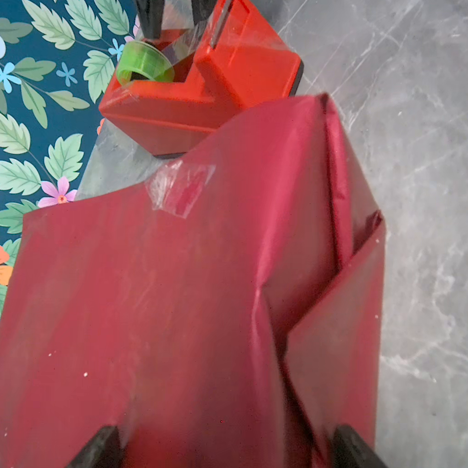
(1) What three-part shift, in the hand's frame, reaches the green roll? Reply in plain English.
Solution: Shift 58 millimetres left, 112 millimetres up and 197 millimetres forward.
(2) How far must the fingertips go to be at the glossy red wrapping paper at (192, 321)? Reply in plain English.
Solution: Roughly 40 millimetres.
(3) If I want the fingers aimed exactly at the red tape dispenser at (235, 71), how do I shift them without going forward? Reply in plain English.
Solution: Adjust 6 millimetres right and 103 millimetres up.
(4) Robot, how far forward along the gripper's axis is the red tape dispenser from your fingertips? Reply in plain English.
Solution: Approximately 144 millimetres.
